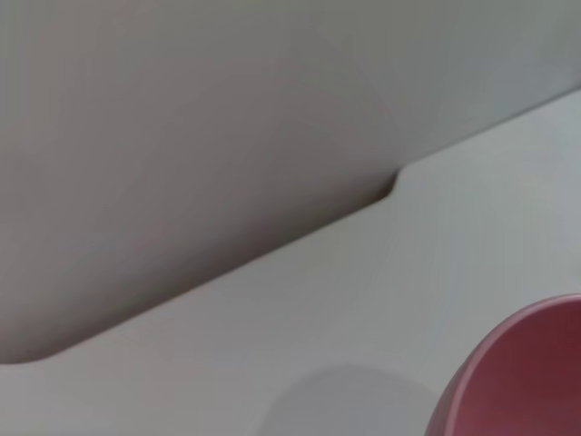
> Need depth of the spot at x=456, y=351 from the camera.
Roughly 38.1 centimeters.
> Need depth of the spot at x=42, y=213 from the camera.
Roughly 29.3 centimeters.
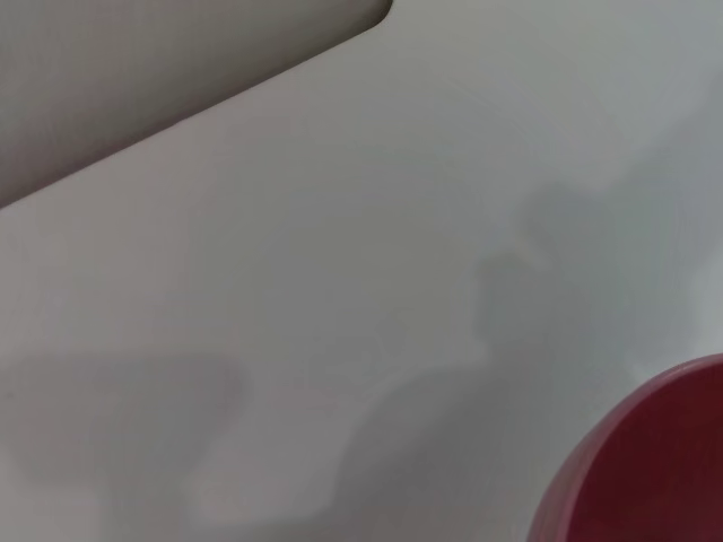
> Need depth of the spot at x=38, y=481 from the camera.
Roughly 27.5 centimeters.
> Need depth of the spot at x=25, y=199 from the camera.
Roughly 34.2 centimeters.
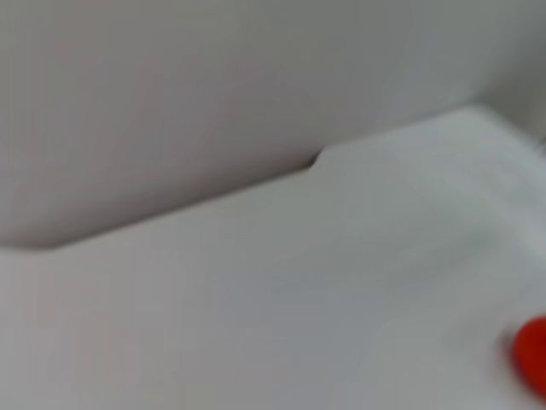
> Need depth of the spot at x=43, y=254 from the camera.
Roughly 41.9 centimeters.
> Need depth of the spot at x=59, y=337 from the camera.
Roughly 36.9 centimeters.
